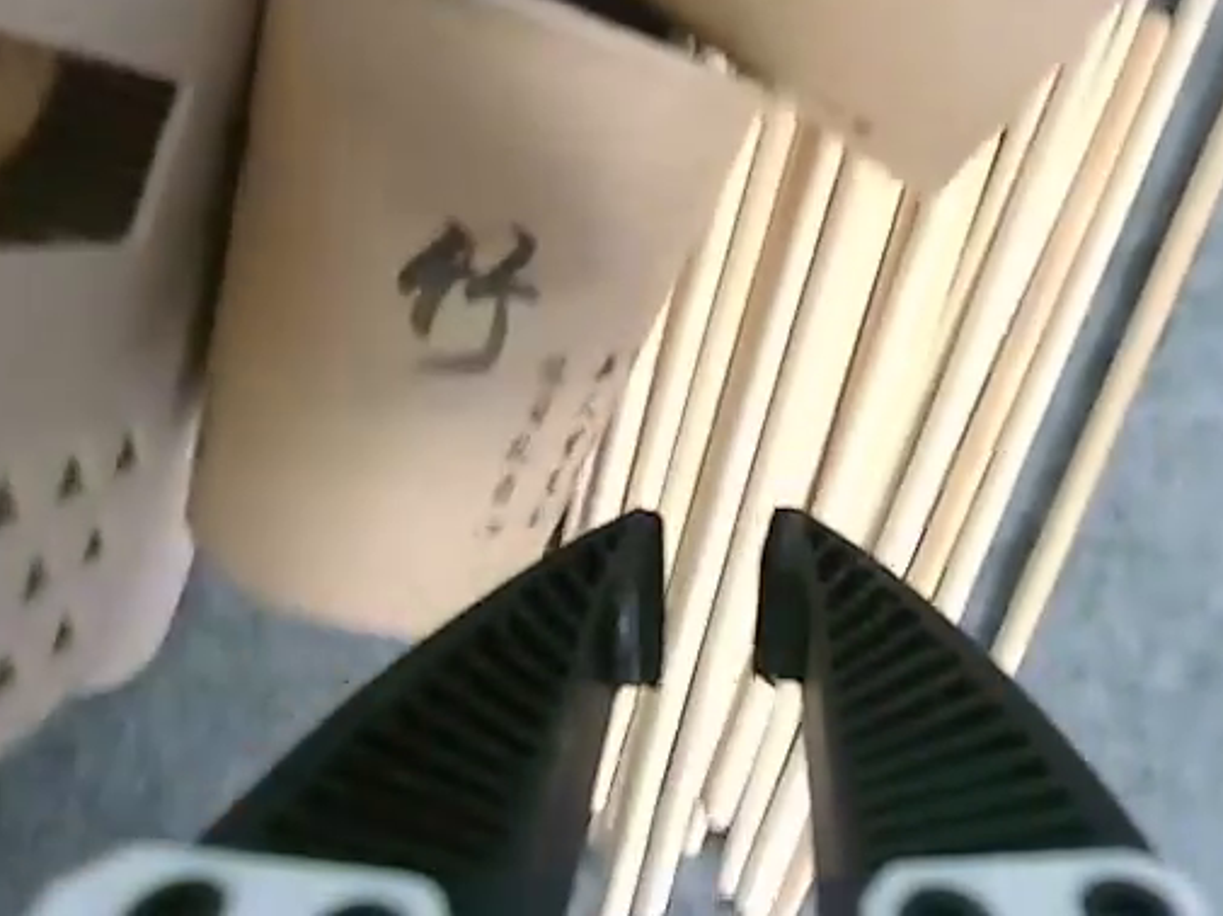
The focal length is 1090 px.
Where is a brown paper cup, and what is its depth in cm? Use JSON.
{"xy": [485, 170], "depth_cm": 12.8}
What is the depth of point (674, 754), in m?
0.198
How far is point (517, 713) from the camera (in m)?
0.093
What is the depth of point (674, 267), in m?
0.152
